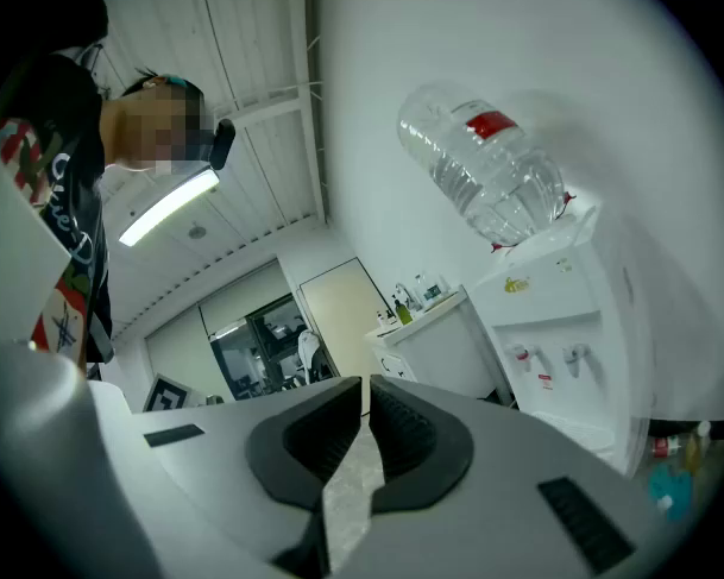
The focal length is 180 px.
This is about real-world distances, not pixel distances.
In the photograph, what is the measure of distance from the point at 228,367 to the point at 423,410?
11.738 ft

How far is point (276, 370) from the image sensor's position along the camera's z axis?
2.574 meters

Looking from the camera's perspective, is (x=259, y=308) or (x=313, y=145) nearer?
(x=313, y=145)

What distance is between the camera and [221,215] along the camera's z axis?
1.916m

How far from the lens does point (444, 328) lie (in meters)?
0.857

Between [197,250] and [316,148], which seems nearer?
[316,148]

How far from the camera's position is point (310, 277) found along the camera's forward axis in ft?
8.165

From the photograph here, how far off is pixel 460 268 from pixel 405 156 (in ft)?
2.068

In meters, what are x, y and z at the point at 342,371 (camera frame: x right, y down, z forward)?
(-0.219, 0.943, 1.960)

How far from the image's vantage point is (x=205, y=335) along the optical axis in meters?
2.549

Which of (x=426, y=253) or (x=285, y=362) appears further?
(x=285, y=362)

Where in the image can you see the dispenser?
(554, 328)

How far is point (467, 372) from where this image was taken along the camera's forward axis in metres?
0.814

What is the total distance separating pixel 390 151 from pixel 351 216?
109.8 centimetres

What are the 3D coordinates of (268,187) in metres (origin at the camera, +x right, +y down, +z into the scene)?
(-1.196, -1.293, 1.949)

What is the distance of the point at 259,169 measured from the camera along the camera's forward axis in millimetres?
1660

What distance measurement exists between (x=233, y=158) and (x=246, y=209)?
79.4 cm

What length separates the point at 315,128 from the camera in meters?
1.438
